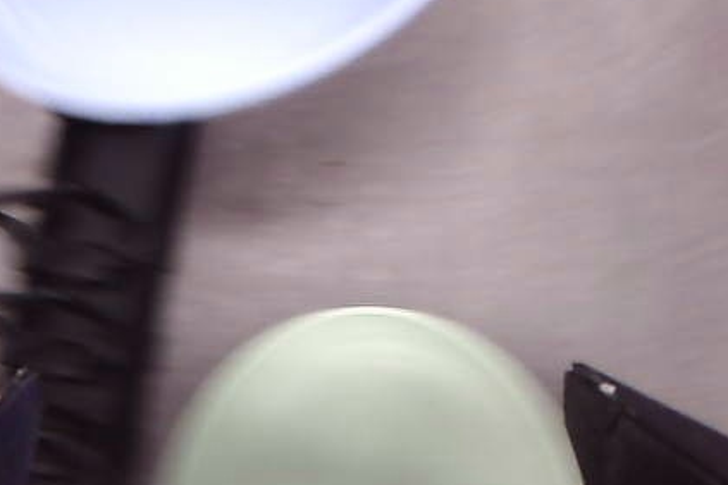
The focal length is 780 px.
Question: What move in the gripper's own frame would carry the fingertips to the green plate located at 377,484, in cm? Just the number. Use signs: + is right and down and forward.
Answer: [3.3, 15.7, 17.8]

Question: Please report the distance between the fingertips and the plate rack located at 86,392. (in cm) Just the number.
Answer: 33.9

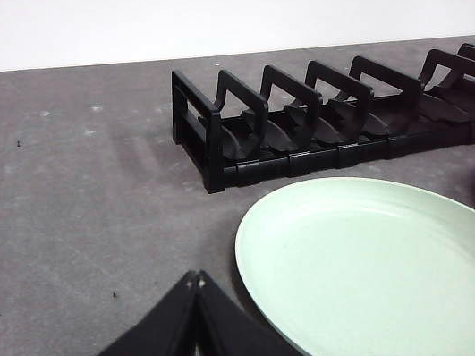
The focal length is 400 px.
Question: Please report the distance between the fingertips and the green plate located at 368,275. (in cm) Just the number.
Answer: 19.1

